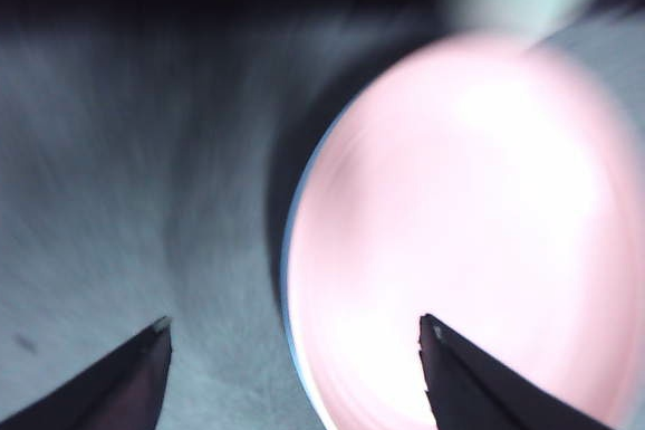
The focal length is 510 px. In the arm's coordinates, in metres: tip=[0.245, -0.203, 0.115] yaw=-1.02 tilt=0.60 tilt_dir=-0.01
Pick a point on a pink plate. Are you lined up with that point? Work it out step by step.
Pink plate: at (470, 193)
Where the gripper would land if lowered vertically: (222, 311)
Gap right in the picture: about 0.120 m
Gap up in the picture: about 0.056 m
Picture right, in the arm's axes = (cos(yaw), sin(yaw)) = (cos(-1.02), sin(-1.02)) = (0.523, -0.852)
Picture up, in the arm's axes = (-sin(yaw), cos(yaw)) = (0.852, 0.523)
Move = gap right * picture right + gap up * picture up = 0.120 * (0.523, -0.852) + 0.056 * (0.852, 0.523) = (0.110, -0.073) m
Goal = tip + move = (0.245, -0.203) + (0.110, -0.073) = (0.355, -0.276) m
Length of the move = sqrt(0.110^2 + (-0.073)^2) = 0.132 m
Lined up (within 0.02 m)? 0.132 >= 0.02, so no
